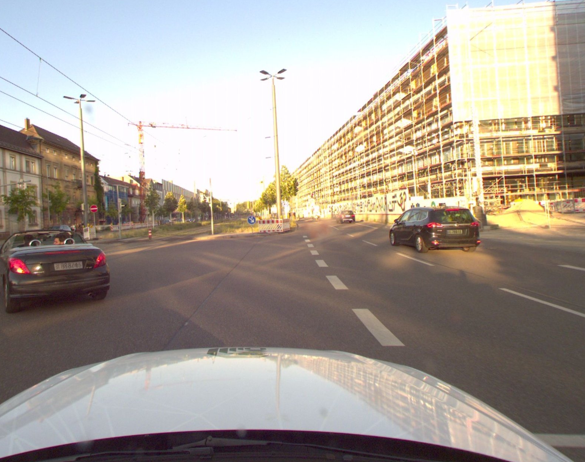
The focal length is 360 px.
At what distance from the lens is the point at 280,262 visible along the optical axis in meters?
11.2

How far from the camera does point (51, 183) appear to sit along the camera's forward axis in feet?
171

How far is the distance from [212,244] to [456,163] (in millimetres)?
31541

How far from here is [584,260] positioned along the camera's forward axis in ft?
37.3

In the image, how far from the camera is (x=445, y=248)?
523 inches

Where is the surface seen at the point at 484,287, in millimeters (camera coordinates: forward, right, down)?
(7659, 3535, 1039)

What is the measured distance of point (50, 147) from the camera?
171 feet

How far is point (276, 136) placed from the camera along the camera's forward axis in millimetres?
28004

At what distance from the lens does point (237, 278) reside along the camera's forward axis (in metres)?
8.64

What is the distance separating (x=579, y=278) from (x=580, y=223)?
15.6 m

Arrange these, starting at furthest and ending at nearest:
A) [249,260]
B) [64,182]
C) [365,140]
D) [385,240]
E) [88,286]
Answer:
[365,140] > [64,182] > [385,240] > [249,260] > [88,286]

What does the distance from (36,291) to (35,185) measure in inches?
2185

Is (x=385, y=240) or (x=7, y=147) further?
(x=7, y=147)

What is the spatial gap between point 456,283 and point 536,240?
37.2 ft

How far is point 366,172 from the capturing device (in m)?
69.2

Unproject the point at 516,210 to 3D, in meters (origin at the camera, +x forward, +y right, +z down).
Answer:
(27.36, 14.72, -1.44)

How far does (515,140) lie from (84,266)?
155 feet

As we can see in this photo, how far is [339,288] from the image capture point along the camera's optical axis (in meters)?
7.45

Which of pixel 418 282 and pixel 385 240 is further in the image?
pixel 385 240

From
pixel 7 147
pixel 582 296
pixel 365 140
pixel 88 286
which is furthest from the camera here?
pixel 365 140

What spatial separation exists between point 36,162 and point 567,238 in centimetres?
5945

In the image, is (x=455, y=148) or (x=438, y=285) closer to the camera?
(x=438, y=285)

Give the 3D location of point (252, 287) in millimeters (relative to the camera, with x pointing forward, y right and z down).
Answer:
(7515, -899, 1159)
